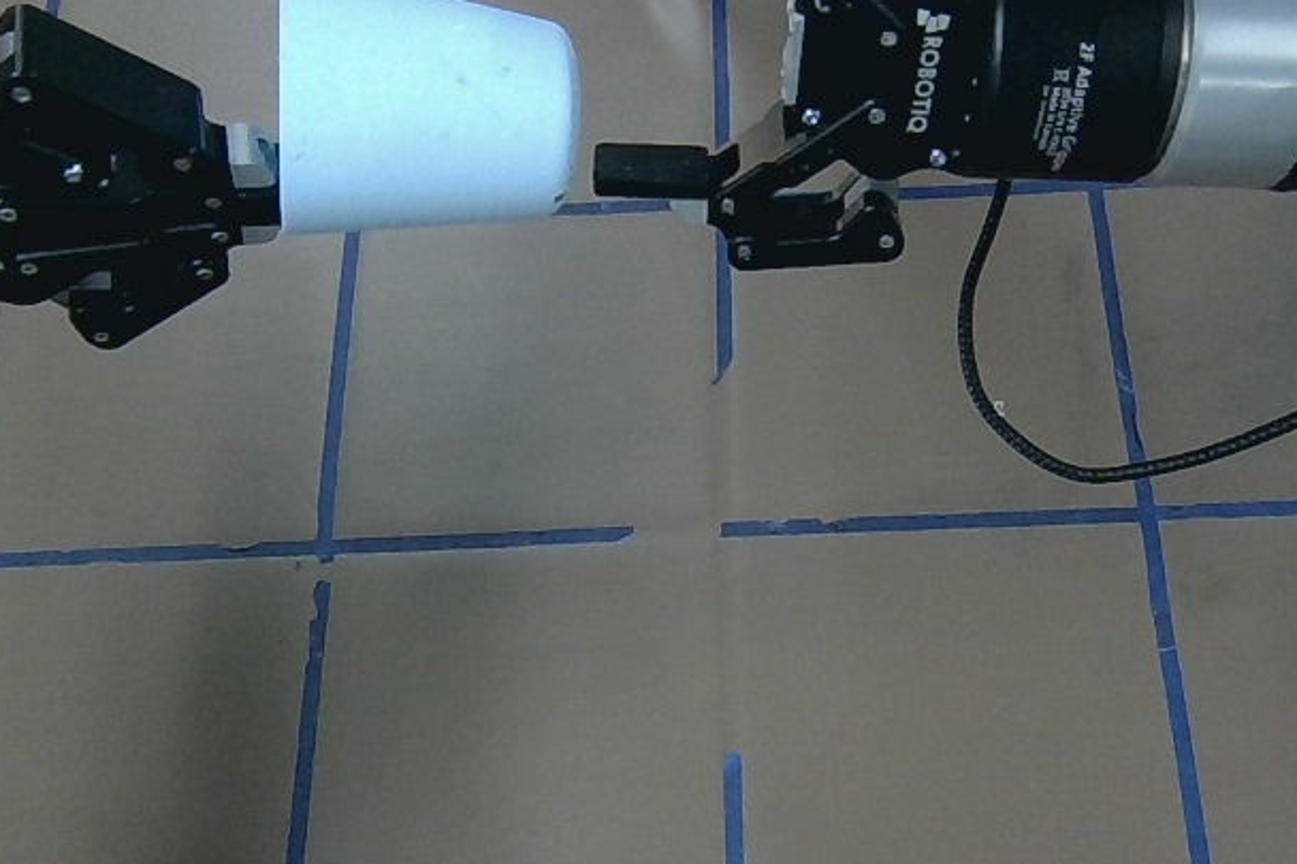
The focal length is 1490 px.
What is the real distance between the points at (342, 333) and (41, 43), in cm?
55.1
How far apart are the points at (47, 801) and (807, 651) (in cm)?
43.5
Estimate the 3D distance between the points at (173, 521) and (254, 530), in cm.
5.2
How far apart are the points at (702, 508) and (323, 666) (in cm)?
24.1
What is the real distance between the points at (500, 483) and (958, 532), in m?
0.28
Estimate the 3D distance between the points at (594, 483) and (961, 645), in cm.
23.9
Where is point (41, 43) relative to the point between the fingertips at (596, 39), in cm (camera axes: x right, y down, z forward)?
-14.7, 2.0, -5.4
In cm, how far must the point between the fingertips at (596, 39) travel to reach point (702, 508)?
45.4
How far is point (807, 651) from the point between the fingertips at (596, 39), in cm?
45.5
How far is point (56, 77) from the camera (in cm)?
40.3
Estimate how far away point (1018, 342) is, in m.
0.92
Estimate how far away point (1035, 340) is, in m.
0.93
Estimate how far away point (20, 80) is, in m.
0.40
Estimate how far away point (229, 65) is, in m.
0.41
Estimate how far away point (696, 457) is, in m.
0.91
